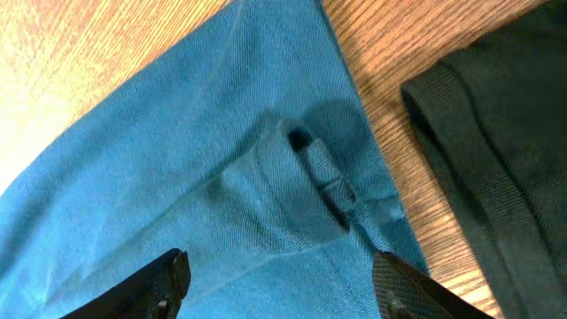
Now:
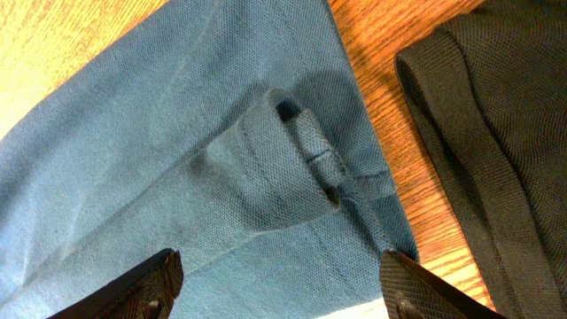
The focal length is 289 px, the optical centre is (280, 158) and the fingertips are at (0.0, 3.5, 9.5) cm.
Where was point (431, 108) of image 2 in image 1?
[437, 135]
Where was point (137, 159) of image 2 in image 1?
[156, 182]
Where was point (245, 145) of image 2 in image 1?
[259, 173]
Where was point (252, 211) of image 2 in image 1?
[267, 235]
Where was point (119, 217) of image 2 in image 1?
[138, 239]
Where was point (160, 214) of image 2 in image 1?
[178, 237]
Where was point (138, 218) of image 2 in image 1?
[157, 240]
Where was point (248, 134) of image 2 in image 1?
[261, 162]
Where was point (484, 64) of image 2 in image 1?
[486, 94]
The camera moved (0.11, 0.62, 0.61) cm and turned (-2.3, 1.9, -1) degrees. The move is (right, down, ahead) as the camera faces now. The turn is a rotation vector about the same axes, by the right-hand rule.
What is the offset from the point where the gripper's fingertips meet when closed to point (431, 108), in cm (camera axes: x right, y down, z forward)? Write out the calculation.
In image 1: (437, 135)
Lens distortion: small
Corrected for the turn = (437, 135) rotated by (2.3, -1.9, 1) degrees = (426, 126)
Disparity in y = 126 - 108 = 18 px
Pixels from centre = 126 - 158 = -32 px
Depth = (focal length * move down - pixels from centre * move ahead) / disparity = (289 * 0.62 - (-32) * 0.61) / 18 = (179.18 - (-19.52)) / 18 = 198.7 / 18 = 11.0 cm
Right of the camera = (x - centre x) * depth / focal length = (431 - 280) * 11.0 / 289 = 5.7 cm
Down from the camera = (y - centre y) * depth / focal length = (108 - 158) * 11.0 / 289 = -1.9 cm
Offset = (right, down, depth) - fingertips = (5.7, -1.9, 11.0) - (0.0, 3.5, 9.5) = (5.7, -5.4, 1.5) cm
Between the fingers? no
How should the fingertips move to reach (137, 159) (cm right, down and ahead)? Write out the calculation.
In image 1: (156, 182)
Lens distortion: small
Corrected for the turn = (156, 182) rotated by (2.3, -1.9, 1) degrees = (144, 168)
Disparity in y = 168 - 159 = 9 px, too small to triangulate
Depth ~ 16.9 cm
Right of the camera = (x - centre x) * depth / focal length = (137 - 280) * 16.9 / 289 = -8.4 cm
Down from the camera = (y - centre y) * depth / focal length = (159 - 158) * 16.9 / 289 = 0.1 cm
Offset = (right, down, depth) - fingertips = (-8.4, 0.1, 16.9) - (0.0, 3.5, 9.5) = (-8.4, -3.4, 7.4) cm
Between the fingers? no
